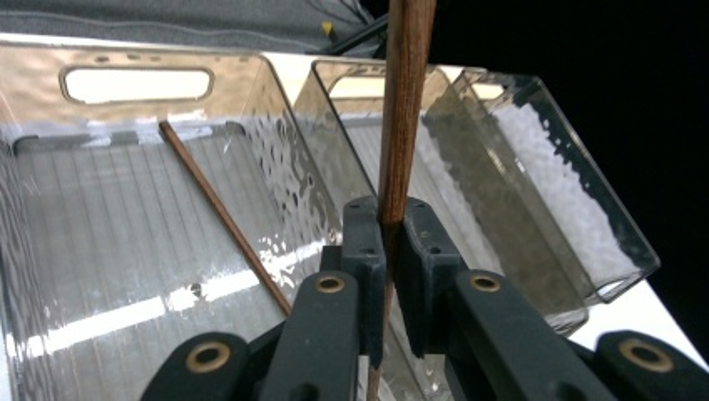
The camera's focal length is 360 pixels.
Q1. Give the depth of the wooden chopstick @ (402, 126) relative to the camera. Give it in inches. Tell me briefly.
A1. Measured from the camera, the wooden chopstick @ (402, 126) is 3 in away.

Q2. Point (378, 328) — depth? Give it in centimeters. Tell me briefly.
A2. The depth of point (378, 328) is 8 cm.

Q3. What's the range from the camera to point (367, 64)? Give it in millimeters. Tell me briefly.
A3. Point (367, 64) sits 308 mm from the camera.

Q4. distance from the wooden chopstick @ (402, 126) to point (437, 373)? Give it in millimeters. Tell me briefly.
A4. From the wooden chopstick @ (402, 126) to point (437, 373) it is 194 mm.

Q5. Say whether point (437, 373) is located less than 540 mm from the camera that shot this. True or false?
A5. True

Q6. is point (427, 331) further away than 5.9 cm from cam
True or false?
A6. True

